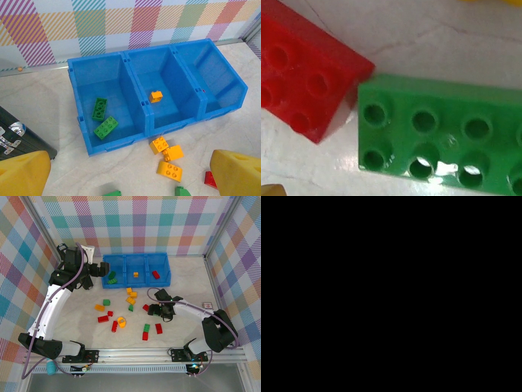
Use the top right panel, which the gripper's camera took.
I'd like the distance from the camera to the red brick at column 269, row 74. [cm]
Close to 11.0 centimeters.
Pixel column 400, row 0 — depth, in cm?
It's roughly 10.5 centimeters from the lens.
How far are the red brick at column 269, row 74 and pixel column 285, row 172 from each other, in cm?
approx 5.6 centimeters
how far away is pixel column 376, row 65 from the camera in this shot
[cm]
Roughly 11.5 centimeters.
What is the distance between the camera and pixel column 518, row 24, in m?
It's 0.094 meters away.
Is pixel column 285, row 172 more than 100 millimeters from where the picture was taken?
yes
